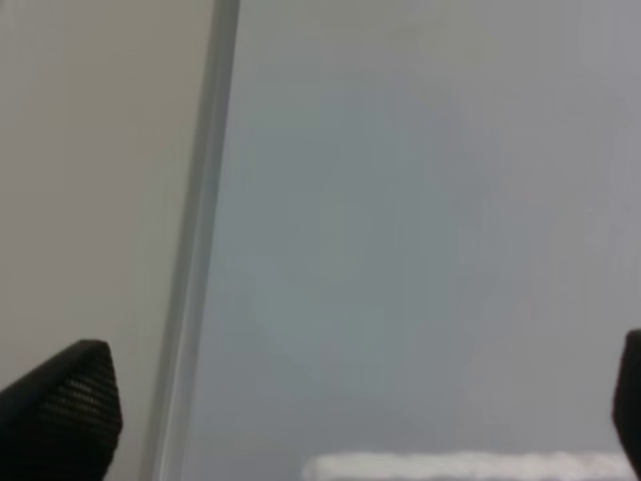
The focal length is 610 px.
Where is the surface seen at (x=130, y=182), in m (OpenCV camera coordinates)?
(-0.142, -0.041, 0.461)

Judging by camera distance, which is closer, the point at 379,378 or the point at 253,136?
the point at 379,378

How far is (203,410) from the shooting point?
384 millimetres

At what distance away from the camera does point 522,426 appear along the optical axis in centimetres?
37.1

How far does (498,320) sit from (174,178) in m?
0.253

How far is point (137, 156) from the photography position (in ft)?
1.543

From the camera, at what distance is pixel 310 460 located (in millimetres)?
367

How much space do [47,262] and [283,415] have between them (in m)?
0.204

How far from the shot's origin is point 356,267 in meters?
0.418

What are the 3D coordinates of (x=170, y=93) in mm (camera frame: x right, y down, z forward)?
(-120, -116, 495)

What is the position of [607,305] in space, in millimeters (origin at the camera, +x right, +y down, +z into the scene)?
(187, 44, 399)

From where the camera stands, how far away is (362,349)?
15.54 inches

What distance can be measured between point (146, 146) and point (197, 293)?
13.1cm

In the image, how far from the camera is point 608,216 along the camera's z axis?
424 mm

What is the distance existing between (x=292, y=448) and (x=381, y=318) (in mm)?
99

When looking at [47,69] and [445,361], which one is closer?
[445,361]

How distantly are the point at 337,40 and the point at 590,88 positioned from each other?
20.0 centimetres

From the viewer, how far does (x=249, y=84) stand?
48.7 cm

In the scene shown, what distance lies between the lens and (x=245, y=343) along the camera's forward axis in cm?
40.0

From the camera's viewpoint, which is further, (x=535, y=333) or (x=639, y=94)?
(x=639, y=94)

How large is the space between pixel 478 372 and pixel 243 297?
0.160m
